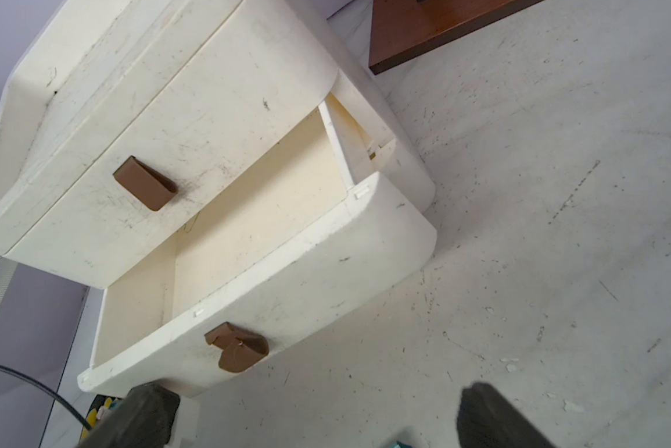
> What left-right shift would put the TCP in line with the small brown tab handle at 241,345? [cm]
4.3 cm to the left
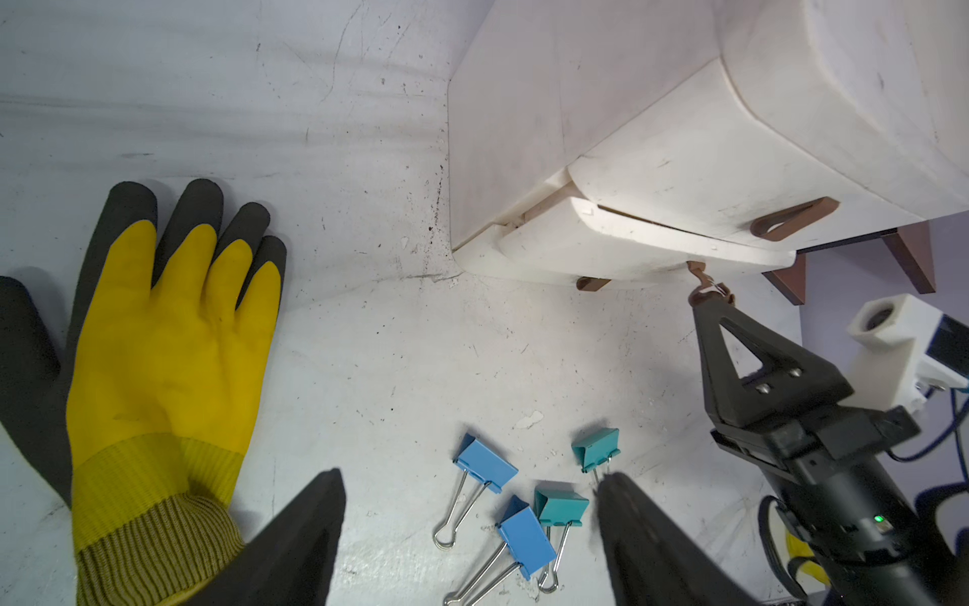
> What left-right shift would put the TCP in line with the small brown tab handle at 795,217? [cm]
18.2 cm to the right
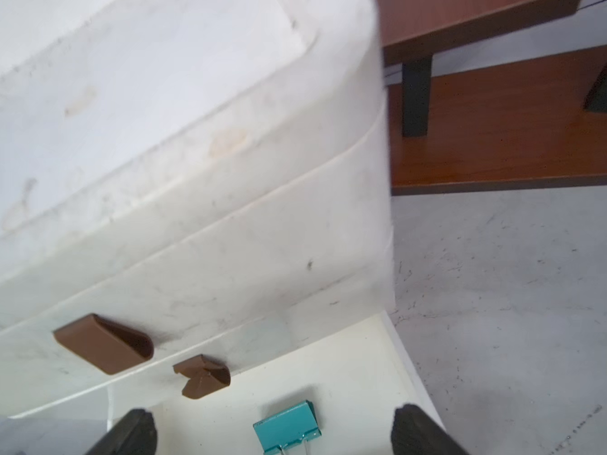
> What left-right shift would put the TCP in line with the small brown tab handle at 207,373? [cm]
4.0 cm to the left
